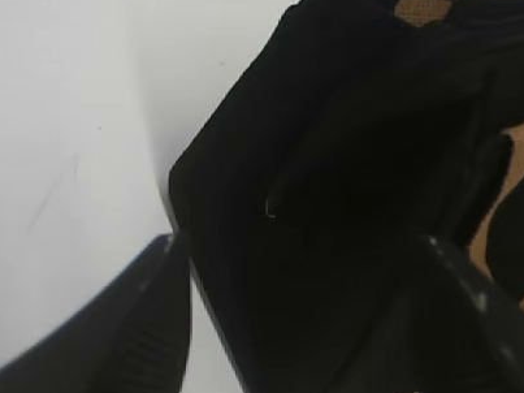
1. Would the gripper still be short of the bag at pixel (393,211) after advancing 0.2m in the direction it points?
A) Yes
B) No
B
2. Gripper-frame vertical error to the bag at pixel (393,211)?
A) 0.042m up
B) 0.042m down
B
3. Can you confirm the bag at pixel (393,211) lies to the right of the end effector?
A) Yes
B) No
A
